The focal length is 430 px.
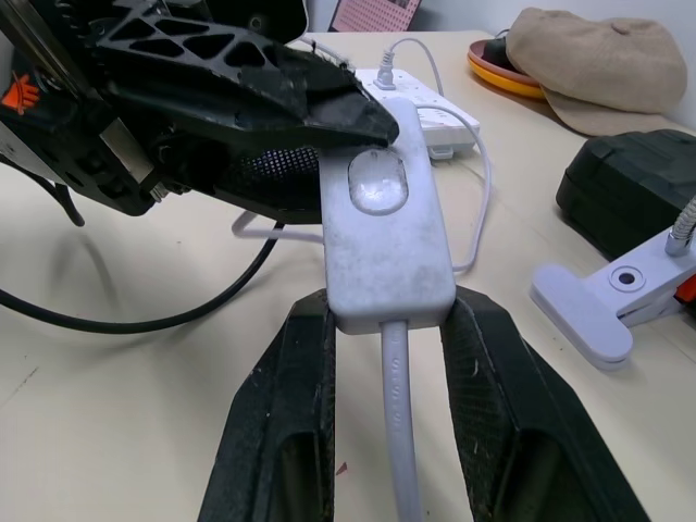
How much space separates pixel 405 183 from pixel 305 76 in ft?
0.104

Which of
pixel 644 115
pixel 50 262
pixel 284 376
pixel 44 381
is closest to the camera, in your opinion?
pixel 284 376

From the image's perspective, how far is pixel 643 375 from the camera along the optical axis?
24.4 centimetres

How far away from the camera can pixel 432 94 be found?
44.7 cm

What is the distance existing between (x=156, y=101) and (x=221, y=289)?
167 millimetres

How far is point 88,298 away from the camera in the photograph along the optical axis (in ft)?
0.769

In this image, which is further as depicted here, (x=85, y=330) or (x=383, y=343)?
(x=85, y=330)

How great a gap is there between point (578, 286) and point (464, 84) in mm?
412

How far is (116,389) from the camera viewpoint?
19.8 cm

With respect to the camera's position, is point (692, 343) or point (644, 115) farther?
point (644, 115)

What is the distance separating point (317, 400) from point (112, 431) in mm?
163

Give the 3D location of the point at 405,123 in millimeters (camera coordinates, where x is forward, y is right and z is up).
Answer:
(102, 15, 33)

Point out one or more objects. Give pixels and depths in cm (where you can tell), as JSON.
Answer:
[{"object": "cord", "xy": [399, 434]}, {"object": "switch", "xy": [384, 234], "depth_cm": 9.0}]

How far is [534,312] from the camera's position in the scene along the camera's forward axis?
274mm

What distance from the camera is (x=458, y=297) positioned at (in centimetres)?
8.7

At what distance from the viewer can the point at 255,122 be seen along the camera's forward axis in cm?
9.0

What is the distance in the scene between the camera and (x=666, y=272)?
0.818ft

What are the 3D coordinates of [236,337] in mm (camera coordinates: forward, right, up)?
(228, -56, -41)
